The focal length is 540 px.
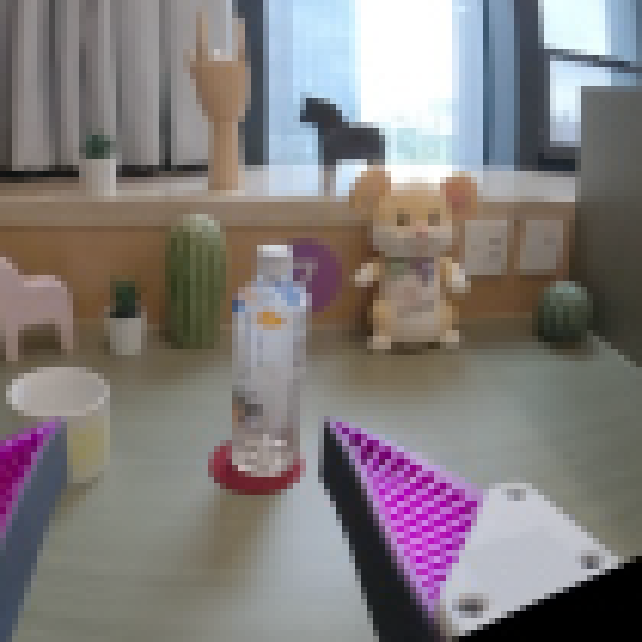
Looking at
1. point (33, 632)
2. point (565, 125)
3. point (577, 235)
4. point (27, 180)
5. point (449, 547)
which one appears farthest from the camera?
point (565, 125)

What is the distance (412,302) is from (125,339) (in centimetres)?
40.2

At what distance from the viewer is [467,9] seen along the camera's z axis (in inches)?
52.47

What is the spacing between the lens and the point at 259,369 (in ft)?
1.467

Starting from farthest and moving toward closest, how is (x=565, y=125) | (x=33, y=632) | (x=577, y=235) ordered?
(x=565, y=125) > (x=577, y=235) > (x=33, y=632)

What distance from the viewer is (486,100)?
1.450 metres

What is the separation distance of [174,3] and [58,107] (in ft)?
1.046

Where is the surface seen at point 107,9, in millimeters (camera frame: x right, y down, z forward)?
(-387, -590, 831)

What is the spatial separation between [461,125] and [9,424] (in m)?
1.389

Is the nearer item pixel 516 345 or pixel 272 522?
pixel 272 522

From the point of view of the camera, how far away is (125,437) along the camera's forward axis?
20.96 inches

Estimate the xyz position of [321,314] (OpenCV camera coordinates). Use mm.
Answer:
(1, -9, 848)

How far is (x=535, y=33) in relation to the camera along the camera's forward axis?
124.7 cm

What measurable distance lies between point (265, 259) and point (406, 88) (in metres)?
1.148

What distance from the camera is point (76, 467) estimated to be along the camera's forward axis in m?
0.432

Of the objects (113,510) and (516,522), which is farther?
(113,510)

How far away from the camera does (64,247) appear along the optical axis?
73.6cm

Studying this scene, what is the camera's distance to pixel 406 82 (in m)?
1.367

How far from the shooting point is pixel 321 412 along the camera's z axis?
24.35 inches

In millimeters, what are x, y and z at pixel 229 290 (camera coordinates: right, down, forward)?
(-138, -46, 807)

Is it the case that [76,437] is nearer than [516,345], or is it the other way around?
[76,437]

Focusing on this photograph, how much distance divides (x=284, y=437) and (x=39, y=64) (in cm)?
83.7

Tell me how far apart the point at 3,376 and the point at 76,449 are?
26.8cm
